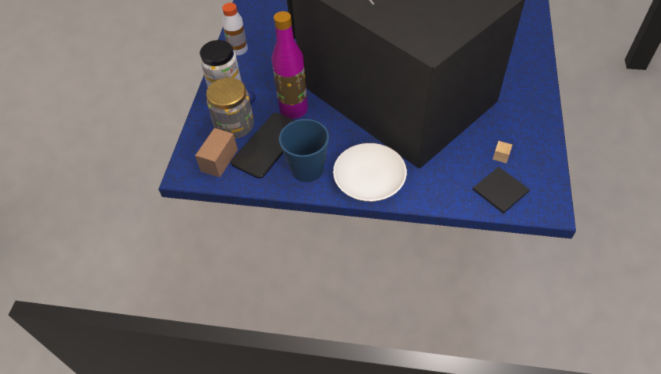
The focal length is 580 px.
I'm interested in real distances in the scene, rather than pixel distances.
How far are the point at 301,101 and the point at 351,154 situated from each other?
0.160 metres

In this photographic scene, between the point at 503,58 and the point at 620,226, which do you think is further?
the point at 620,226

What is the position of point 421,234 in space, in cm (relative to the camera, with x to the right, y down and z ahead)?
(32.4, 16.8, 207.3)

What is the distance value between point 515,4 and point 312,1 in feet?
1.148

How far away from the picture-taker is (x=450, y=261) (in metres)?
2.003

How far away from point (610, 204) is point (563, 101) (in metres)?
0.526

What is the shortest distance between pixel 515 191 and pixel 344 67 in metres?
0.390

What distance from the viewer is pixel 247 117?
3.743ft

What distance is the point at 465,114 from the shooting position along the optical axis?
3.656 ft

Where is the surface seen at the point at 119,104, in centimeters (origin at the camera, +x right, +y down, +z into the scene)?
(-91.4, -35.6, 251.8)

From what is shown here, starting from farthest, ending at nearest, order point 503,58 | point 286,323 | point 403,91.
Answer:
point 286,323 → point 503,58 → point 403,91

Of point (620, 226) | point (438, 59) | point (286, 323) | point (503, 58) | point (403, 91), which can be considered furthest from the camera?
point (620, 226)

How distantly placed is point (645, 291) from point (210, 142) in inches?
61.43

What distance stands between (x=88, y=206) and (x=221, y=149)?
1329 millimetres

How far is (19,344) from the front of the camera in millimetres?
1883

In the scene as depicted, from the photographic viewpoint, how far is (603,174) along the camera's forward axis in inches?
86.59

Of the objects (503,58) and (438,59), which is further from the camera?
(503,58)

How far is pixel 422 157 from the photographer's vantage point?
1080 mm

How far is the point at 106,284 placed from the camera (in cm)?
200.0

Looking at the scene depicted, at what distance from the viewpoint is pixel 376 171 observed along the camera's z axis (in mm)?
1103

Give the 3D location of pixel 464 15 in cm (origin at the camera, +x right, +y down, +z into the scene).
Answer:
(22.6, -28.9, 97.8)

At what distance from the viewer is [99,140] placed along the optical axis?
7.868ft

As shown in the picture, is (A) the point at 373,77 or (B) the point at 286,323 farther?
(B) the point at 286,323
